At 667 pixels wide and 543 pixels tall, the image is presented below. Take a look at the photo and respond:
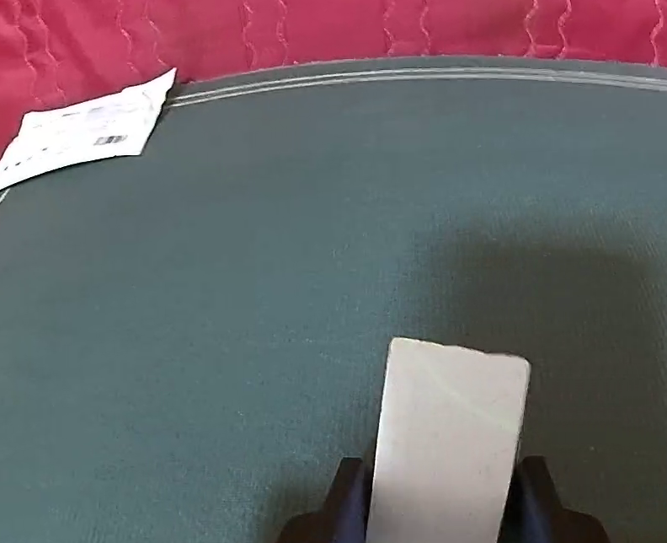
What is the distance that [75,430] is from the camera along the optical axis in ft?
0.51

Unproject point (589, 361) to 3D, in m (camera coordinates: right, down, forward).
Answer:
(0.079, 0.027, 0.145)

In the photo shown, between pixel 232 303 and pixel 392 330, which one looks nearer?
pixel 392 330

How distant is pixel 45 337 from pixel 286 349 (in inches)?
4.32

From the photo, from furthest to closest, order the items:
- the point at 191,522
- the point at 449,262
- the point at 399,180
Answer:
the point at 399,180 → the point at 449,262 → the point at 191,522

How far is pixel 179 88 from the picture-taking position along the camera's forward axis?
366 mm

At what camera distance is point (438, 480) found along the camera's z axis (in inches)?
3.93

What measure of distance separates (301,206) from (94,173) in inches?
6.00

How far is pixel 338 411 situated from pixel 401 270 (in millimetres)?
61

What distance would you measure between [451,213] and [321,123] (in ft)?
0.36

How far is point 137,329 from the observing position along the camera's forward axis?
0.611 feet

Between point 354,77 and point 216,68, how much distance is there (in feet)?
0.37

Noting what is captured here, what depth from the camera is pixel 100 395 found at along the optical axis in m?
0.17

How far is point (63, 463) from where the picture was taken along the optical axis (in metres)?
0.15

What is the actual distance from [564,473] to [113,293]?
18.1cm

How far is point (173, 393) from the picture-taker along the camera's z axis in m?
0.16

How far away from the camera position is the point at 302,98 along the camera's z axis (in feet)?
1.03

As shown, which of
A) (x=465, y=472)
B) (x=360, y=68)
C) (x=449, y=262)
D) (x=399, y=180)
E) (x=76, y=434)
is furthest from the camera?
(x=360, y=68)

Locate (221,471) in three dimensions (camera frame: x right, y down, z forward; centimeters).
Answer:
(-3.4, 5.5, 13.8)

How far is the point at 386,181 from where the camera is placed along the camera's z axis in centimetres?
23.1

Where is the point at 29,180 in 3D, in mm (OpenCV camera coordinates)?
(-211, -67, 308)

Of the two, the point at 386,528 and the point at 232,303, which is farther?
the point at 232,303

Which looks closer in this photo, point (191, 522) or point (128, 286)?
point (191, 522)
